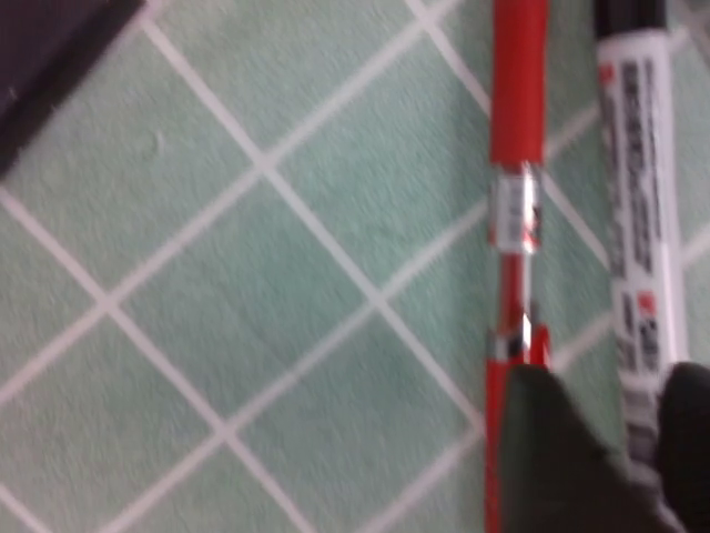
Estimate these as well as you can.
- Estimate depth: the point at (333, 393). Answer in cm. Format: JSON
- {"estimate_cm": 16}
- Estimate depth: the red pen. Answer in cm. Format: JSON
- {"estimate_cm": 15}
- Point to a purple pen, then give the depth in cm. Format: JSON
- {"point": null, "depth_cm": null}
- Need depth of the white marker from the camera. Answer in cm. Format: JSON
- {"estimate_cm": 15}
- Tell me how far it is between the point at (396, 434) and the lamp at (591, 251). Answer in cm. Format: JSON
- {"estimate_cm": null}
